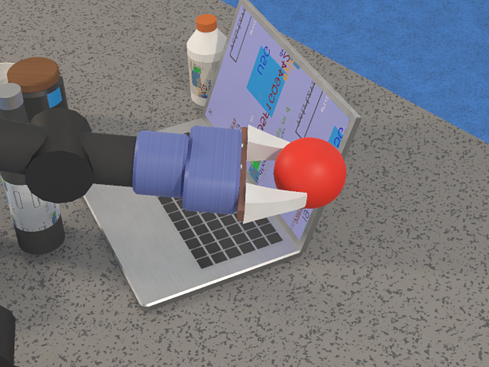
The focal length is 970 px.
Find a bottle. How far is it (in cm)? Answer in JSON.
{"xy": [204, 56], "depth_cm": 141.1}
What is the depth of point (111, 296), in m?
1.174
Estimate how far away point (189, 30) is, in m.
1.640
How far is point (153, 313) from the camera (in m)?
1.150
